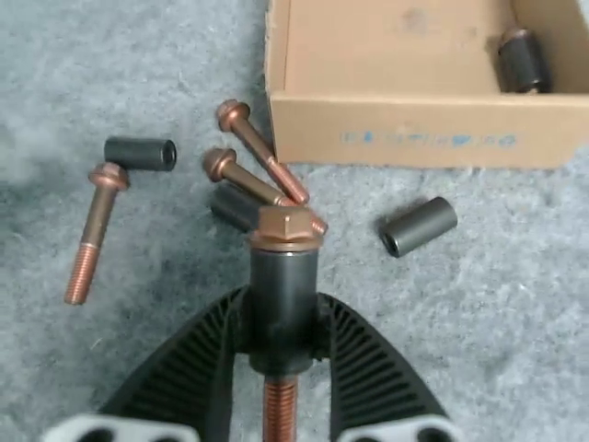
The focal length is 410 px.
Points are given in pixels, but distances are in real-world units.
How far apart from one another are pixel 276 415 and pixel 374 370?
0.125 feet

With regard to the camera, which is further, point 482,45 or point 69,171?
point 482,45

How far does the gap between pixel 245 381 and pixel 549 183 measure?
0.182 meters

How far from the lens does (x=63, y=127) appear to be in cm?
25.1

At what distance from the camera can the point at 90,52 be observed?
278 mm

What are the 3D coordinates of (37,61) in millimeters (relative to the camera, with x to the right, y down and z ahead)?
(-180, -107, 277)

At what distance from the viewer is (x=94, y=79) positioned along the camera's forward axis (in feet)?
0.876

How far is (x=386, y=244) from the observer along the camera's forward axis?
0.683ft

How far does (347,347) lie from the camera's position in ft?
0.322

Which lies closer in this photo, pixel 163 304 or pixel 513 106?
pixel 513 106

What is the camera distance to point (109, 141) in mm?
227

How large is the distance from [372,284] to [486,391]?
0.065m

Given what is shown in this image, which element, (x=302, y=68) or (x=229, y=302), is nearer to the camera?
(x=229, y=302)

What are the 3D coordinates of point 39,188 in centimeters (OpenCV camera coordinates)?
(-15.0, -1.9, 23.4)

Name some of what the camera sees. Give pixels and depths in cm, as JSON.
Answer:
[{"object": "cardboard box", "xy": [405, 129], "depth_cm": 19.5}]

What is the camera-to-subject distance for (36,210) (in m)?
0.228

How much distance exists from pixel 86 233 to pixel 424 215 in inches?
6.61

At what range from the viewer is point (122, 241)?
21.7cm
